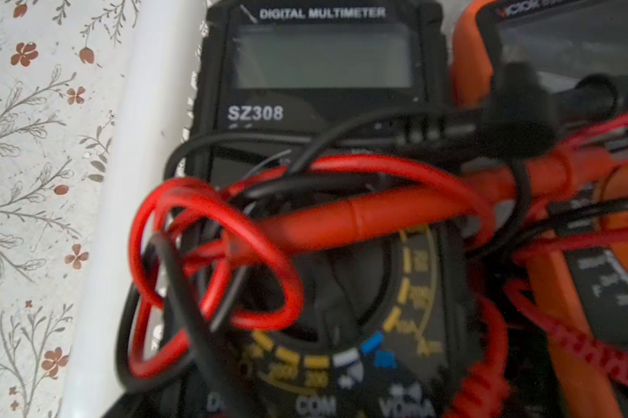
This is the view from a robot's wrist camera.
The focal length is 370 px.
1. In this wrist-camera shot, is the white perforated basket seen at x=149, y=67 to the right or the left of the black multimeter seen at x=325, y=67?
left
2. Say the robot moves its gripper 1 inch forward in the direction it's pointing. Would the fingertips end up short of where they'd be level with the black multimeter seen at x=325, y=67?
Yes.
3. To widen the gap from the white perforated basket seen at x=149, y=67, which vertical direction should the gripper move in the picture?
down
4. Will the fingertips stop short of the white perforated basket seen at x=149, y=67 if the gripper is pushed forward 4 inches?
No.
